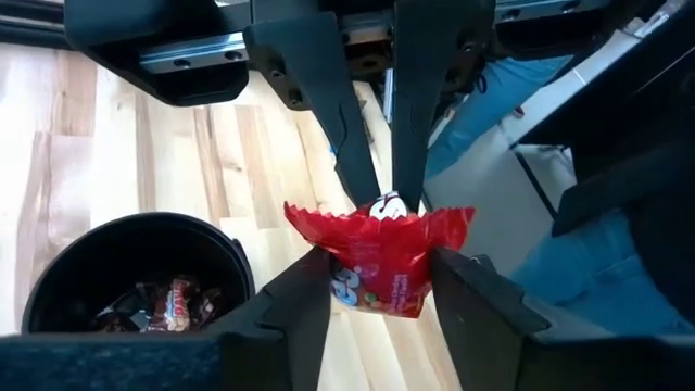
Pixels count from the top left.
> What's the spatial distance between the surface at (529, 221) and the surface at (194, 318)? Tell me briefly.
Somewhere around 215.6 centimeters.
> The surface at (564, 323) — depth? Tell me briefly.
About 6.1 centimeters.
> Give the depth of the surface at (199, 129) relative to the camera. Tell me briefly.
It's 49.1 centimeters away.
